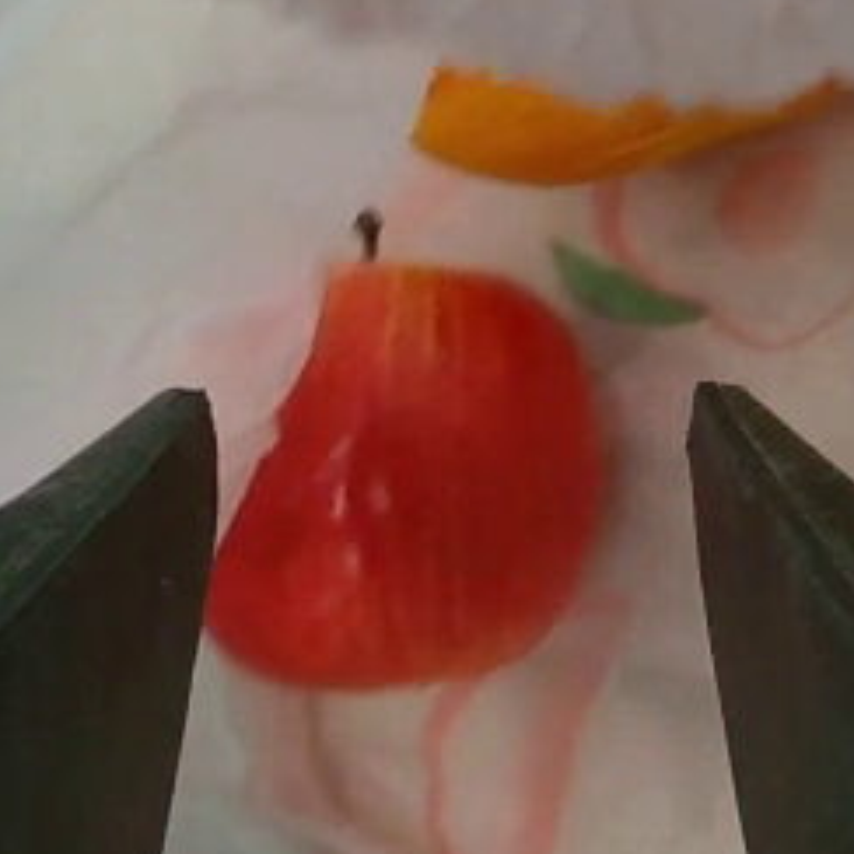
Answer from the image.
If the red apple and the orange fruit near (603, 124) exchange spots in this image, where does the red apple sit relative to the orange fruit near (603, 124), left or right?
(a) right
(b) left
=> (a) right
If the red apple drifted to the right in the image, would it gain clearance from the orange fruit near (603, 124)?
(a) no
(b) yes
=> (a) no
After mirroring the image top-to-bottom, which would appear higher, the red apple or the orange fruit near (603, 124)?
(a) the orange fruit
(b) the red apple
=> (b) the red apple
